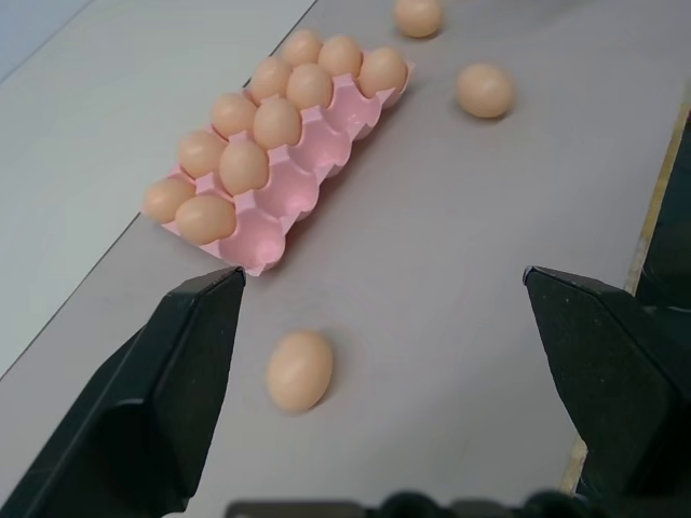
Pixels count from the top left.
Prompt: What's the distance to point (311, 145) from the camera position?
A) 0.964m
B) 0.337m
C) 0.570m
D) 1.628m
Response: B) 0.337m

Prompt: What's the as-the-crow-flies distance from point (266, 237) to point (82, 165)?
A) 0.258m
B) 0.366m
C) 0.517m
D) 0.732m
Response: A) 0.258m

Prompt: I want to know how far point (27, 270) is from the camera.
A) 0.194m
B) 0.377m
C) 0.100m
D) 0.730m
Response: B) 0.377m

Prompt: Report the depth value at point (266, 237).
A) 1.325m
B) 0.312m
C) 0.643m
Response: B) 0.312m

